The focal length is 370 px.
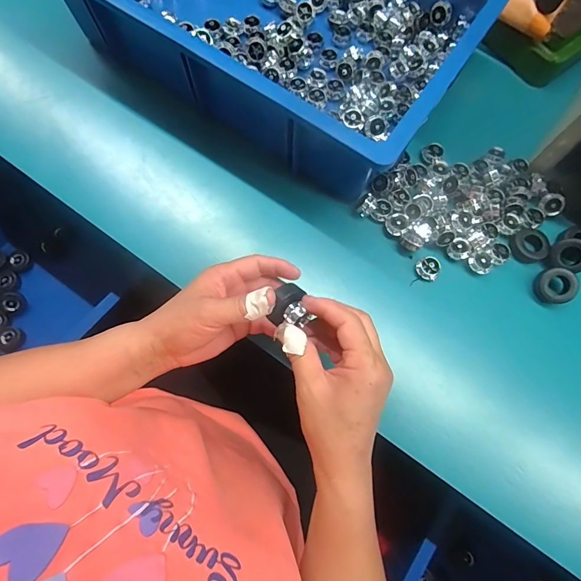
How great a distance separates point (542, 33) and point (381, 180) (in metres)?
0.29

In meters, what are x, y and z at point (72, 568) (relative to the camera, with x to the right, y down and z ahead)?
(-0.103, 0.131, 0.173)

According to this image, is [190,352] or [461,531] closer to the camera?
[190,352]

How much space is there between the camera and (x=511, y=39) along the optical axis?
0.48 m

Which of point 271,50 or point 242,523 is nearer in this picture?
point 242,523

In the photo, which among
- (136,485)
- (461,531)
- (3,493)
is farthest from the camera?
(461,531)

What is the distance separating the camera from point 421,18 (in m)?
0.48

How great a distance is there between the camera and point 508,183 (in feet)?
1.43

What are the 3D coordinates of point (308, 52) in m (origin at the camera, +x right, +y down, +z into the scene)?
(0.022, -0.288, 0.445)

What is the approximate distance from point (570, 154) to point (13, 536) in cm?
58.1

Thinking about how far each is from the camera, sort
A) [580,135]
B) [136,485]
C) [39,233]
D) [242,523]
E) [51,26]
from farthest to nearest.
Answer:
[51,26], [39,233], [580,135], [242,523], [136,485]

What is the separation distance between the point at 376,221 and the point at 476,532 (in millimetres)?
464

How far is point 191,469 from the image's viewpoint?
0.29 m

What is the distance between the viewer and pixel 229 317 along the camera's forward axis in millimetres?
296

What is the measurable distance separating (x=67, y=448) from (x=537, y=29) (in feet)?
2.16

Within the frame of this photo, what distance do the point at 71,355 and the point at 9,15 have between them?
111.2 cm

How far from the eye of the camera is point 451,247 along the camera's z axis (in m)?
0.41

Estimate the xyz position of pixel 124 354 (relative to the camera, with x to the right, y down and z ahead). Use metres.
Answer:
(-0.137, 0.053, 0.303)

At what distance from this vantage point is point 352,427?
0.26 m

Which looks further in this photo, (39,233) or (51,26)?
(51,26)

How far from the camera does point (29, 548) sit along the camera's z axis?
6.72 inches

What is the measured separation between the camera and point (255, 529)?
0.26 m

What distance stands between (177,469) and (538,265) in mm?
423
